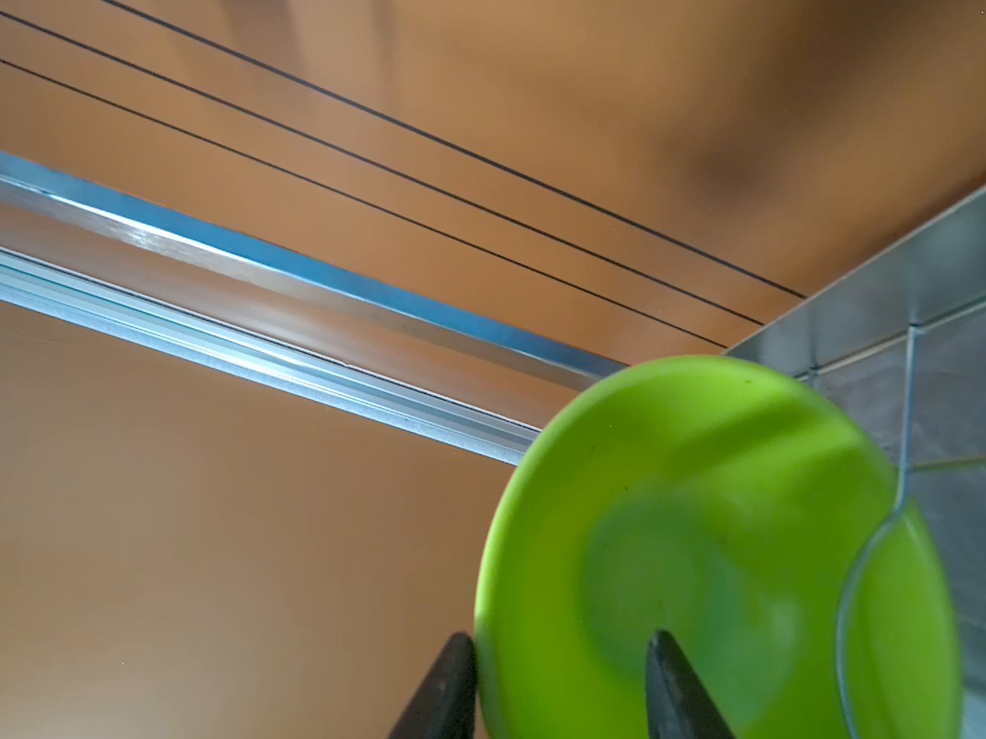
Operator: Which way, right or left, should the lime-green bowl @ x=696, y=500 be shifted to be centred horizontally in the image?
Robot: Left.
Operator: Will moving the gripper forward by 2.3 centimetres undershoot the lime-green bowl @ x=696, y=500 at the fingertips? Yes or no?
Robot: Yes.
